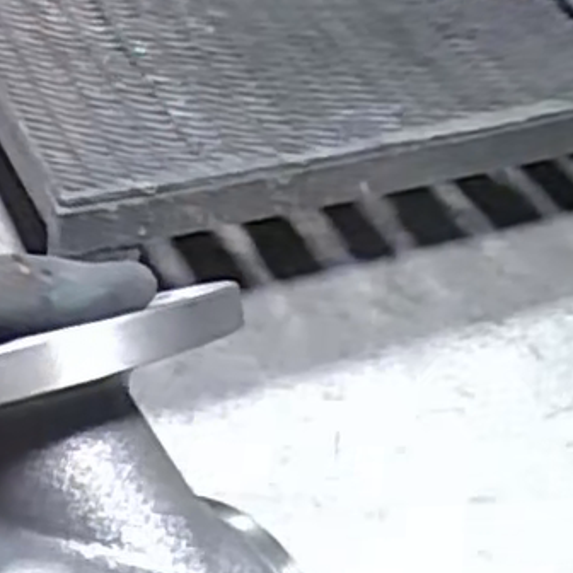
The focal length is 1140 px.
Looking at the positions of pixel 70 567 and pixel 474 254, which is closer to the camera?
pixel 70 567

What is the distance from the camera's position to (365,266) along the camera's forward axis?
108.3 cm

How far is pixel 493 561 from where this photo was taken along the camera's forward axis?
0.855m

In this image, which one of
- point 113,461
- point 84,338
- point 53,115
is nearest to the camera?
point 84,338

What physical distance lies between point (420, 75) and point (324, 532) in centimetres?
38.0

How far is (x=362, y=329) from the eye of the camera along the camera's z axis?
102.9cm

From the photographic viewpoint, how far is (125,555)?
0.335 m

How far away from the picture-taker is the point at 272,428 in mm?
929

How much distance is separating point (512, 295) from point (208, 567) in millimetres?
772

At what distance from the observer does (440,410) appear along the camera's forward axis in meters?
0.964

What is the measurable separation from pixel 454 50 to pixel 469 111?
94 mm

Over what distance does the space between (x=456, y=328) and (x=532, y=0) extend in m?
0.308

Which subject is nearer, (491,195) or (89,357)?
(89,357)

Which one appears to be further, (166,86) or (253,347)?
(253,347)

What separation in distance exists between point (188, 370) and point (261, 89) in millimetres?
235

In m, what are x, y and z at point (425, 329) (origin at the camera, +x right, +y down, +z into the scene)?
(0.125, 0.040, 1.041)

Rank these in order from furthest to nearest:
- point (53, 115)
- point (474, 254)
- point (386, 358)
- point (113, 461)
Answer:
1. point (474, 254)
2. point (386, 358)
3. point (53, 115)
4. point (113, 461)

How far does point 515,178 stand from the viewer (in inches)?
47.00

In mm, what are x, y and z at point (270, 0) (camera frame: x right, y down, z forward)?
(-15, -242, 1013)

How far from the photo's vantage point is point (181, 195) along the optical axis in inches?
32.59

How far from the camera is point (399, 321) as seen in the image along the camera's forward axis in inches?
41.09

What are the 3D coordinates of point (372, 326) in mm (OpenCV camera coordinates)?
(77, 37, 1034)

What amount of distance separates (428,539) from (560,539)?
0.343 ft
